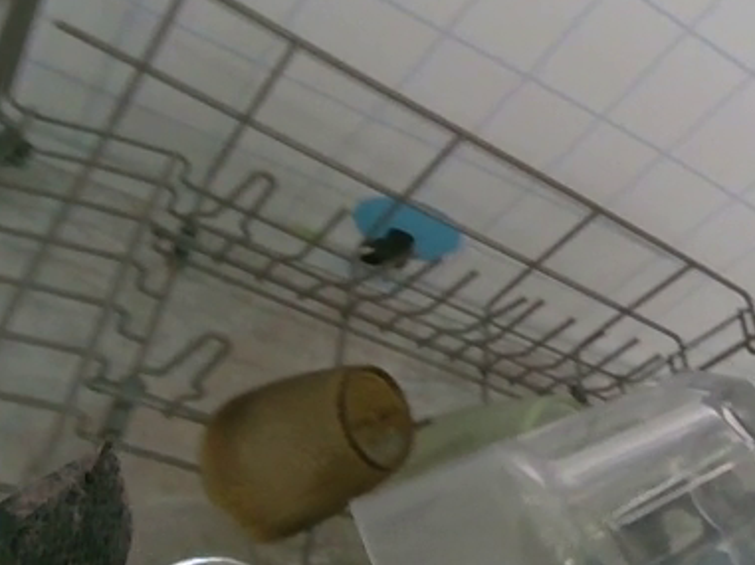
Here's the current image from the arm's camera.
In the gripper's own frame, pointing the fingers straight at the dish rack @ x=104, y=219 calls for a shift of 9.3 in to the left and 5.5 in down.
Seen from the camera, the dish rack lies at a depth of 18.3 in.
